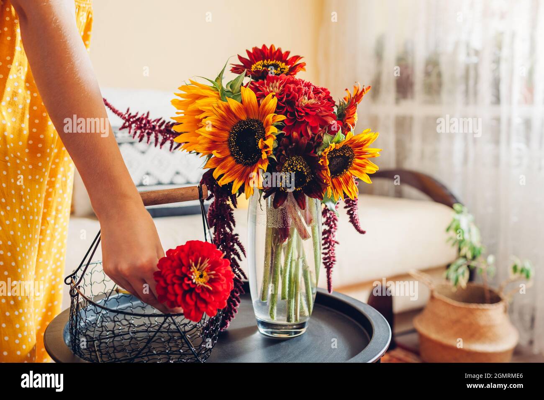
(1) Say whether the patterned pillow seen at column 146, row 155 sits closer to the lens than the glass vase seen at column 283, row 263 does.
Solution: no
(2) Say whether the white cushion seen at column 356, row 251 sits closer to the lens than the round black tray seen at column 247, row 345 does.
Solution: no
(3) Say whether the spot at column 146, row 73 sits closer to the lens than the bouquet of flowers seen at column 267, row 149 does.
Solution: no
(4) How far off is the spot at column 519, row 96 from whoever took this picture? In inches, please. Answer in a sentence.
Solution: The spot at column 519, row 96 has a depth from the camera of 108.5 inches.
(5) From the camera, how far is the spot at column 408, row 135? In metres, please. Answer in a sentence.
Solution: The estimated depth of the spot at column 408, row 135 from the camera is 3.313 metres.
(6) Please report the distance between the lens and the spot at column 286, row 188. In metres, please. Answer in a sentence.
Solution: The spot at column 286, row 188 is at a depth of 1.204 metres.
